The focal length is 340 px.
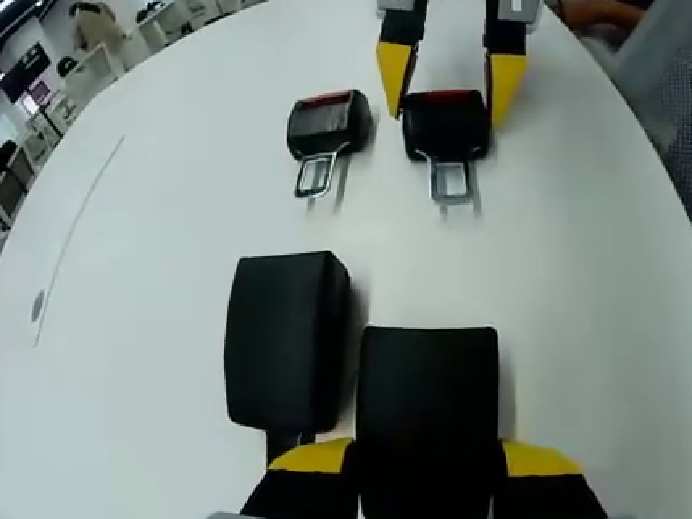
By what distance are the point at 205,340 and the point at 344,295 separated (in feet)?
0.286

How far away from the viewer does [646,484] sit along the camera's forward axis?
8.1 cm

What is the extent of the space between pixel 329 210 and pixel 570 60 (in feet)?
0.825

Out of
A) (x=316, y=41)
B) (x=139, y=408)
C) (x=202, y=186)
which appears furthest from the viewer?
(x=316, y=41)

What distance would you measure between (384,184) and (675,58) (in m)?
0.260

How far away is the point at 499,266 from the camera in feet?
0.497

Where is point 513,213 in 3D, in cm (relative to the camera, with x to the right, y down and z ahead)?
(8.6, -2.5, 16.3)

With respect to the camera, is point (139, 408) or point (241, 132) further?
point (241, 132)

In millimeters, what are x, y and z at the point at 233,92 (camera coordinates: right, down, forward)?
(-123, -169, 311)

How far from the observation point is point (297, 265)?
0.144 meters

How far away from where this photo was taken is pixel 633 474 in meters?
0.086

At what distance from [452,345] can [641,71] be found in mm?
289

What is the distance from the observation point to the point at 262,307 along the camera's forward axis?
140mm

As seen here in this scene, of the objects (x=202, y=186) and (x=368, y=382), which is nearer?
(x=368, y=382)

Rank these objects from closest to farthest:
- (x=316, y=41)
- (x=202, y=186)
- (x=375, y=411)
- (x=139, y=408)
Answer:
1. (x=375, y=411)
2. (x=139, y=408)
3. (x=202, y=186)
4. (x=316, y=41)

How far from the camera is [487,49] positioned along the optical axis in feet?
0.535

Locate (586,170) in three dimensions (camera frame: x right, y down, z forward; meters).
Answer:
(0.140, -0.057, 0.163)

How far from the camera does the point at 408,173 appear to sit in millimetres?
194

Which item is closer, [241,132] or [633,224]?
[633,224]

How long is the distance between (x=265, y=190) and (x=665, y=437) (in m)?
0.265

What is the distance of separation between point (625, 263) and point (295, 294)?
16.0cm

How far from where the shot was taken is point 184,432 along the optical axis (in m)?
0.157

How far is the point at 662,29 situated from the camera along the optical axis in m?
0.139
